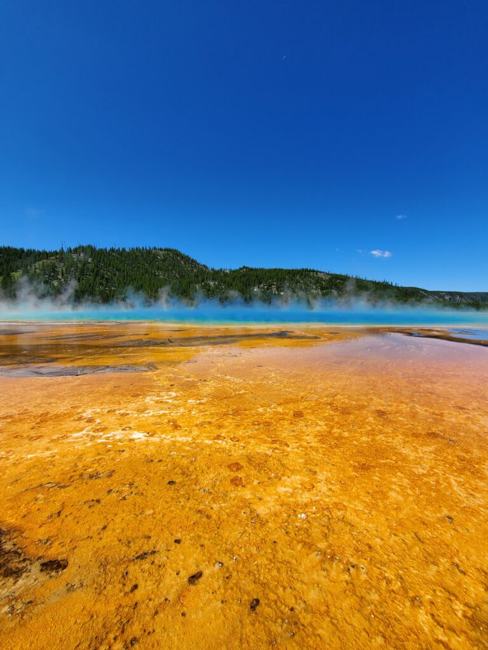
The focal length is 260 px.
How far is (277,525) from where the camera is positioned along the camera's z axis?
251cm

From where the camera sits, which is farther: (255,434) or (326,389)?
(326,389)

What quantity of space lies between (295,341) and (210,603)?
54.3 feet

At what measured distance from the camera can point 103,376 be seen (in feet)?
26.7

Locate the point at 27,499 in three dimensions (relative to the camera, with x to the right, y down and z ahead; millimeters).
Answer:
(-2353, 1904, 2832)

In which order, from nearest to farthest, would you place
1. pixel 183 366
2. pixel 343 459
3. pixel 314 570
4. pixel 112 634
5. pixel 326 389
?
pixel 112 634 → pixel 314 570 → pixel 343 459 → pixel 326 389 → pixel 183 366

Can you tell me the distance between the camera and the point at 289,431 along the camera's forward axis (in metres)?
4.45

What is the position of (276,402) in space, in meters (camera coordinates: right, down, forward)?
(0.73, 1.75, 5.84)

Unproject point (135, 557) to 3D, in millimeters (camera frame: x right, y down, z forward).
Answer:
(-912, 1954, 2191)

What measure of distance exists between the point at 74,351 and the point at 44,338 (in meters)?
9.25

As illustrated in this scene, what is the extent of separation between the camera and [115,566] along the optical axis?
2.09 m

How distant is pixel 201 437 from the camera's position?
13.8 ft

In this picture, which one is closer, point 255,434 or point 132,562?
point 132,562

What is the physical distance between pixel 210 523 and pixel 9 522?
1.96 m

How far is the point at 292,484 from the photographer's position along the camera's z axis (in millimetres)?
3119

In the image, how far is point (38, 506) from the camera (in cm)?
274

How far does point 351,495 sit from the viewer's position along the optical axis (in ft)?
9.61

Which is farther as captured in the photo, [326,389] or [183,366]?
[183,366]

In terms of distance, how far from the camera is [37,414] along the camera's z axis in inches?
201

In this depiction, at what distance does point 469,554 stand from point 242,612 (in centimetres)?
198

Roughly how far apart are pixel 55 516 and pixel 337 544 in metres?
2.74

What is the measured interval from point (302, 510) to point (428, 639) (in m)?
1.20

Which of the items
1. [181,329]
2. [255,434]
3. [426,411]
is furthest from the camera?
[181,329]
